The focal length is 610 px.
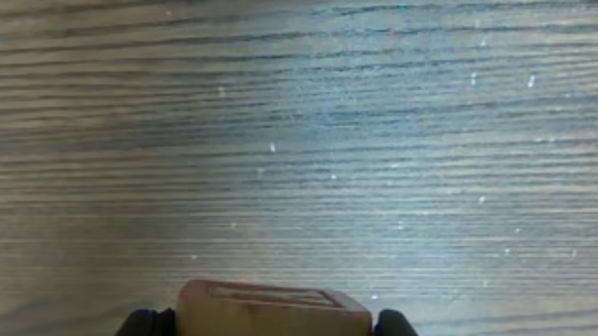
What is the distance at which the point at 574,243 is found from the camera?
186mm

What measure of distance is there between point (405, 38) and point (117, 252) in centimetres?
12.6

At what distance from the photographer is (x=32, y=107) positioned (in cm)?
15.8

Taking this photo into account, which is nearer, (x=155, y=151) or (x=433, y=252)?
(x=155, y=151)

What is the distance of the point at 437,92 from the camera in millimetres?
146

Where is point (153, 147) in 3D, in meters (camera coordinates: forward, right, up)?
(0.166, -0.040, 0.006)

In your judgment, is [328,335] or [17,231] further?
[17,231]

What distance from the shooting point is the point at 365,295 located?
0.216 m

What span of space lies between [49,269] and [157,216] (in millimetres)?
59

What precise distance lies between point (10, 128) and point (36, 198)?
3.1cm

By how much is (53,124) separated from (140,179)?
2.9 cm

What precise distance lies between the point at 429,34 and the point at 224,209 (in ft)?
0.274

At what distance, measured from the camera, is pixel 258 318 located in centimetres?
8.8

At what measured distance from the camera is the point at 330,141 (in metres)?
0.160

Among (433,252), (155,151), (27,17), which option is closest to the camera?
(27,17)

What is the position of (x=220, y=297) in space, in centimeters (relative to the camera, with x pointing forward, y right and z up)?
(9.0, -1.2, -1.9)

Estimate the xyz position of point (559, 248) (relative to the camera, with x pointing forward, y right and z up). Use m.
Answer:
(0.189, 0.077, -0.024)

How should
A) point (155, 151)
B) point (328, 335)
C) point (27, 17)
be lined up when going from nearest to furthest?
point (328, 335) < point (27, 17) < point (155, 151)

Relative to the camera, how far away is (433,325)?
8.97 inches

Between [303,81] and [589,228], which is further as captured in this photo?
[589,228]

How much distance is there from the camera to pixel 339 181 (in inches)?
6.77

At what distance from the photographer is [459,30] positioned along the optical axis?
0.132m

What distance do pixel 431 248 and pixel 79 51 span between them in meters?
0.119
